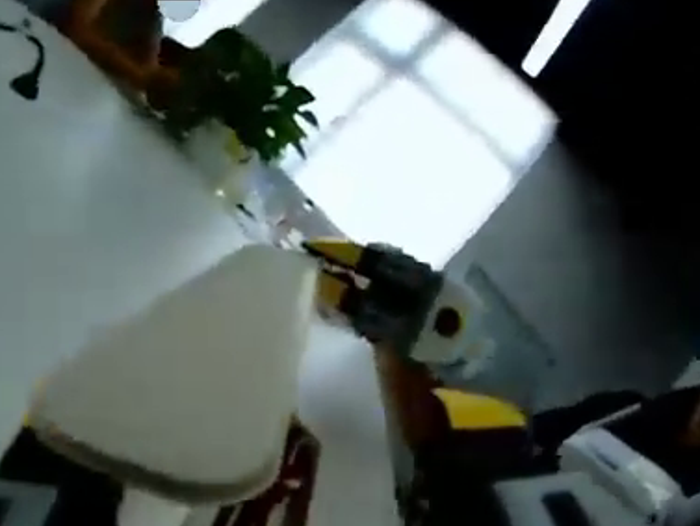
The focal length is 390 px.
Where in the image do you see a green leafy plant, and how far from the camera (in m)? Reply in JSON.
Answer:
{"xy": [247, 93], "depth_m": 0.875}

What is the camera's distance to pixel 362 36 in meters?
2.565

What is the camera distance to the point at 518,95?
254.0 cm

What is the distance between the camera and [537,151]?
2.529 meters

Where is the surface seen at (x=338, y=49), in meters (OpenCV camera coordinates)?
(-0.030, -1.565, 2.566)

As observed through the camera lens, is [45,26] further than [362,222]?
No

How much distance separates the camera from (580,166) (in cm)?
249.7

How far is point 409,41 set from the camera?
2.559m

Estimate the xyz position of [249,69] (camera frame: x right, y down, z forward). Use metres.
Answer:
(-0.237, -0.482, 0.861)

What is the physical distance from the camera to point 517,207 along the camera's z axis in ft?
8.214

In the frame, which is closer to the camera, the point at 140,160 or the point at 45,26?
the point at 140,160

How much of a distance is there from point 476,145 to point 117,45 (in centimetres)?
231.4

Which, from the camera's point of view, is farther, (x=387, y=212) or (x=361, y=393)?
(x=387, y=212)

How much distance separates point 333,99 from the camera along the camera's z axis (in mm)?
2564

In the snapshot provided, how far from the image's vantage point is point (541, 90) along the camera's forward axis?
2536mm

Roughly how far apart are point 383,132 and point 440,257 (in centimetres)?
92.1

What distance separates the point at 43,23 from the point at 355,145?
2125 mm

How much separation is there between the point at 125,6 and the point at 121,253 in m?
1.079
